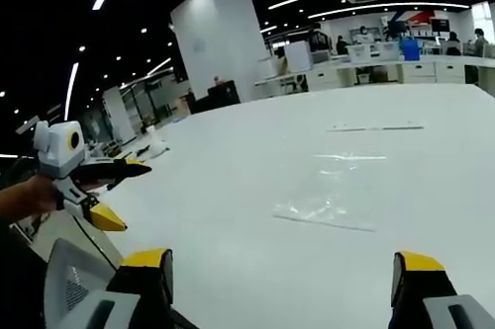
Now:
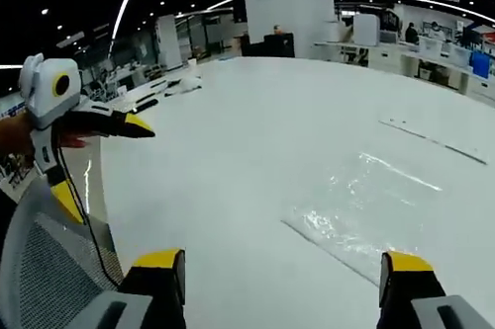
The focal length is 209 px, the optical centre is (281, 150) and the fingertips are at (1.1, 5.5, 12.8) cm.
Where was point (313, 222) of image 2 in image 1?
[297, 209]
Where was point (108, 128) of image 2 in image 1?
[113, 173]
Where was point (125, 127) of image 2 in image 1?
[128, 168]
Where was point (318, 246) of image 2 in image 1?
[307, 222]
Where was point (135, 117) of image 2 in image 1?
[133, 160]
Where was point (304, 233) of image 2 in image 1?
[293, 218]
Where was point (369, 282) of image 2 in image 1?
[358, 230]
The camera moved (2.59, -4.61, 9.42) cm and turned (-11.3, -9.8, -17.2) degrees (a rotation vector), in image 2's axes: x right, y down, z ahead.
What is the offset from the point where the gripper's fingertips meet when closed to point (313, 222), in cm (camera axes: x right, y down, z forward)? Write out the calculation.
In image 1: (297, 209)
Lens distortion: small
Corrected for the turn = (297, 209) rotated by (11.3, 9.8, 17.2) degrees = (320, 175)
Parallax in y = 175 - 222 = -47 px
Pixels from centre = 175 - 150 = 25 px
Depth = (focal length · move down - pixels from centre · move ahead) / parallax = (209 · (-4.61) - 25 · 9.42) / (-47) = (-963.49 - 235.5) / (-47) = -1198.99 / (-47) = 25.5 cm
Right of the camera ≈ 4.1 cm
Down from the camera ≈ 9.2 cm
From the fingertips = (right, down, depth) - fingertips = (4.1, 9.2, 25.5) - (1.1, 5.5, 12.8) = (3.0, 3.7, 12.7) cm
Between the fingers? no
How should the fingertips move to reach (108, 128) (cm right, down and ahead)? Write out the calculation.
In image 1: (113, 173)
Lens distortion: too large to triangulate
Depth by eye ≈ 20.5 cm
Right of the camera ≈ -22.8 cm
Down from the camera ≈ -2.9 cm
From the fingertips = (right, down, depth) - fingertips = (-22.8, -2.9, 20.5) - (1.1, 5.5, 12.8) = (-23.9, -8.4, 7.7) cm
Between the fingers? no
